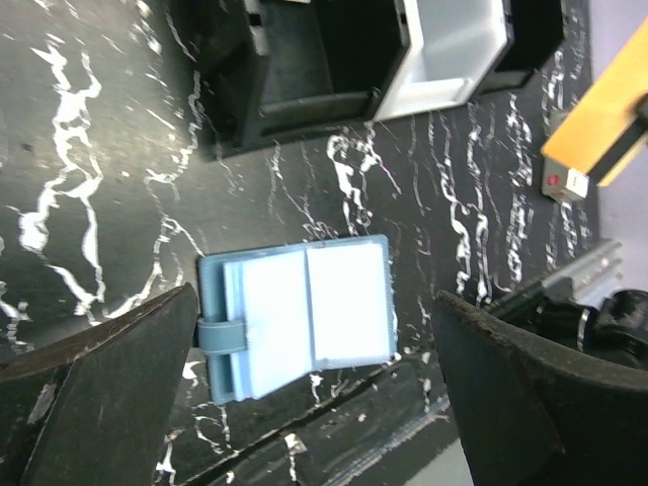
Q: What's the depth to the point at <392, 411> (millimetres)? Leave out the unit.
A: 383
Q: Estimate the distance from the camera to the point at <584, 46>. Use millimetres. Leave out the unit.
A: 588
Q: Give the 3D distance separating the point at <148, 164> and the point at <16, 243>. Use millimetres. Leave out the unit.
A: 82
